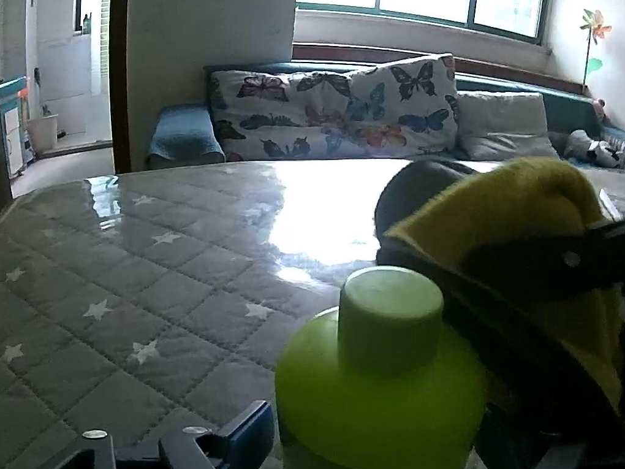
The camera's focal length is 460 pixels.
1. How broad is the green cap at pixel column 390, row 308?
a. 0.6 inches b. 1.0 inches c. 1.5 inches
b
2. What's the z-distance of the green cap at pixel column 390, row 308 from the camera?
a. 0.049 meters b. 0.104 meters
b
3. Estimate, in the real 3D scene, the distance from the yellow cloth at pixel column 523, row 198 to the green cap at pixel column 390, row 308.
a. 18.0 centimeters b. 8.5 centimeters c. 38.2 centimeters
b
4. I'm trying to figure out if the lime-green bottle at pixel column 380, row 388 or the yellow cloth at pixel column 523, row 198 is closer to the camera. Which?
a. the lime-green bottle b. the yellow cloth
a
